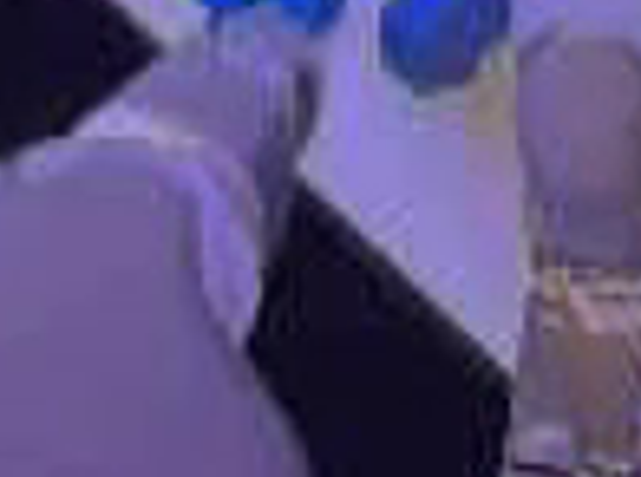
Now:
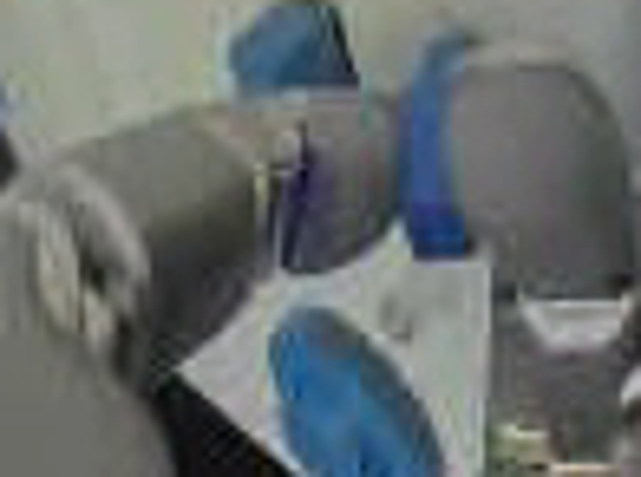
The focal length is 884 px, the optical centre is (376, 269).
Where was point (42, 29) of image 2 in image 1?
out of view
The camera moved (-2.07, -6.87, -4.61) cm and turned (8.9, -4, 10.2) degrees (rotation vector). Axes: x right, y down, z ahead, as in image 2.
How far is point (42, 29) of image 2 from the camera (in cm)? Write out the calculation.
Match in image 1: out of view, so can't triangulate
Depth: about 25.3 cm
